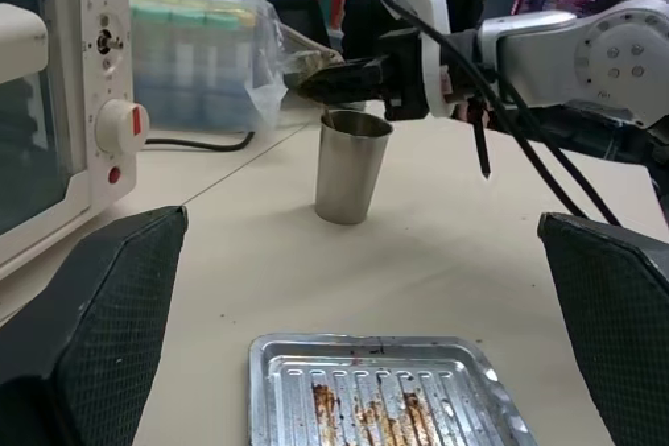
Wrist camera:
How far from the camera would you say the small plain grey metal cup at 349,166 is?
~41 cm
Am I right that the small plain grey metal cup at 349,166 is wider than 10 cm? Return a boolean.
False
